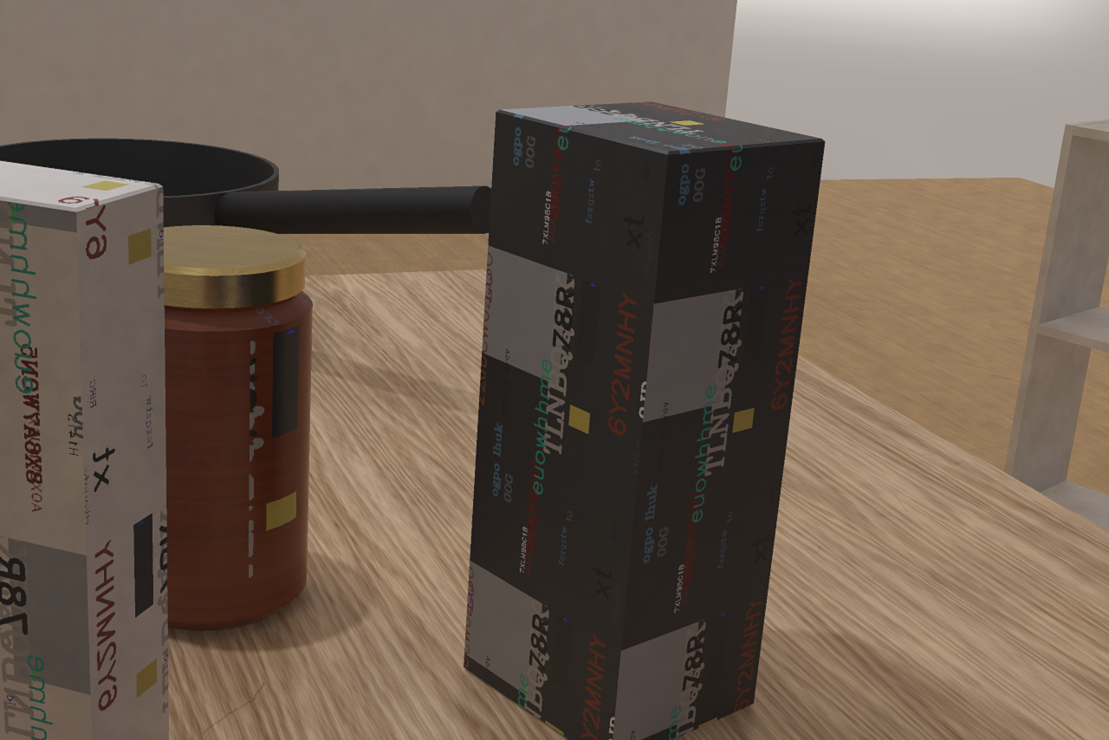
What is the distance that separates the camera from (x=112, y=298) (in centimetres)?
38.0

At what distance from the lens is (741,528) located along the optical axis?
0.47 metres

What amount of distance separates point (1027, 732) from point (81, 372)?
1.074 ft

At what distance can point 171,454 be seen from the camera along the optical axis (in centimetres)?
49.8

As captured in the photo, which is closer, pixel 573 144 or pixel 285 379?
pixel 573 144

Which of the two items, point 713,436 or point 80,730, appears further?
point 713,436

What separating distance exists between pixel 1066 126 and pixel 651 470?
5.380 feet

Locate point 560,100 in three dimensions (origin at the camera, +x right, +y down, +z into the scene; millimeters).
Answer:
(23, -934, 5173)

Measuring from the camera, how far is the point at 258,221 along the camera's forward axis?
752 millimetres

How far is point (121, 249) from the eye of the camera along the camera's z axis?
38.0 centimetres

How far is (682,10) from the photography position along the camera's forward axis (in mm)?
5482

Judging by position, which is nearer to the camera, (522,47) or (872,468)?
(872,468)

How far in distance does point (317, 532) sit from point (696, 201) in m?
0.26

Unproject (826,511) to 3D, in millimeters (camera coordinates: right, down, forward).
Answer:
(122, 64, 668)

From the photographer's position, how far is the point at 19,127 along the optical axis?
3841 millimetres

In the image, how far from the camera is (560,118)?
445 mm

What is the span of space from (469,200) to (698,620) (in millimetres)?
269
